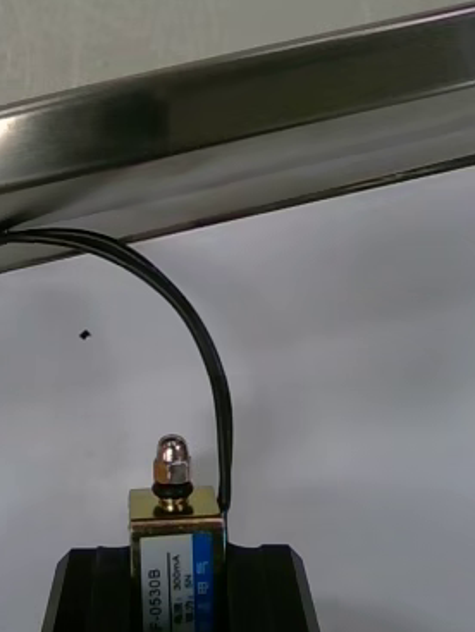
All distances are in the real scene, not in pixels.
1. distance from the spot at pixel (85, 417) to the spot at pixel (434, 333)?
About 6.7cm apart.
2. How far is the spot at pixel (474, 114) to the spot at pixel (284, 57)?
Around 3.6cm.
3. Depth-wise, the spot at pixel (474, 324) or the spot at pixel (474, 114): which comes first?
I'd say the spot at pixel (474, 114).
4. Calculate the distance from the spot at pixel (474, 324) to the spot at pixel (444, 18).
roughly 6.0cm
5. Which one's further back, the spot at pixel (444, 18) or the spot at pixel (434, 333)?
The spot at pixel (434, 333) is further away.
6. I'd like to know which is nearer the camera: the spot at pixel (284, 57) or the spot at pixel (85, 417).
The nearer one is the spot at pixel (284, 57).
